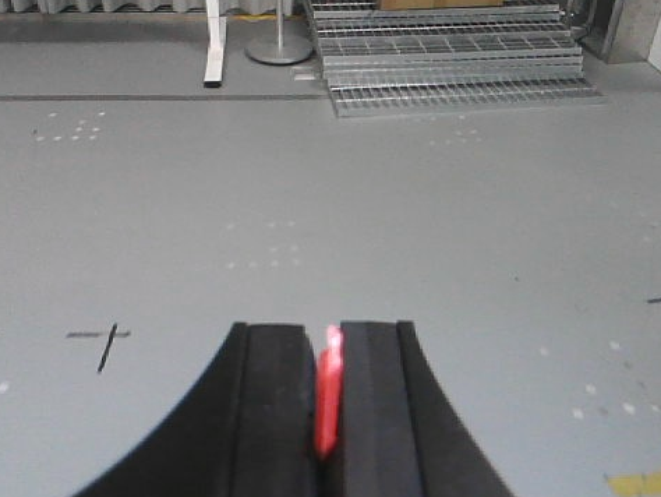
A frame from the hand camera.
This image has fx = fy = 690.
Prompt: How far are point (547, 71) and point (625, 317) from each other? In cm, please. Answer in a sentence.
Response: I'd say 123 centimetres.

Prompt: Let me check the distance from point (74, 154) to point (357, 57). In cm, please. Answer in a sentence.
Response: My estimate is 100 centimetres.

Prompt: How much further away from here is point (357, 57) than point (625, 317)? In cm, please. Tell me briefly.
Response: Around 80 centimetres deeper.

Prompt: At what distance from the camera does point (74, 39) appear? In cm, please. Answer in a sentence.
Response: That's 273 centimetres.

